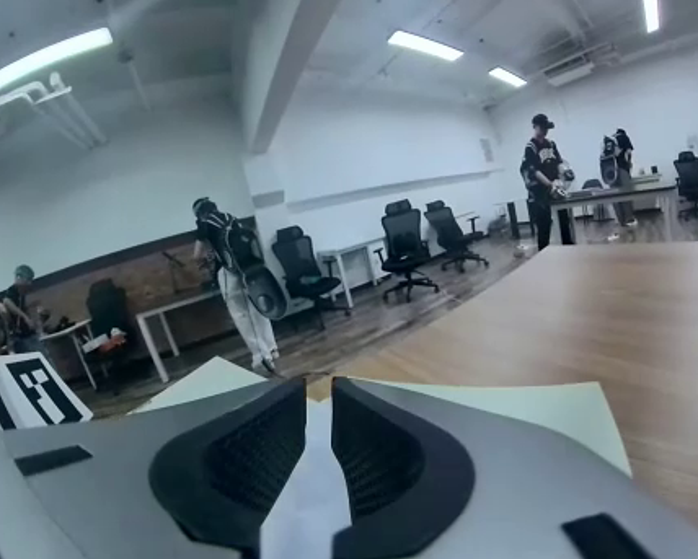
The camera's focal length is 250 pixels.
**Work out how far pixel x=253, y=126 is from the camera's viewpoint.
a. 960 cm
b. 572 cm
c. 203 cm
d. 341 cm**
c

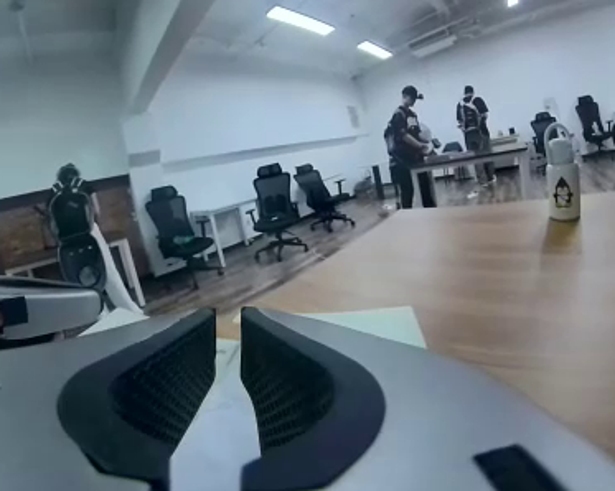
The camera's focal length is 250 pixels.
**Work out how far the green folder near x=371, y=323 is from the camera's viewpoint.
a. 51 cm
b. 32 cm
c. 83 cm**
b

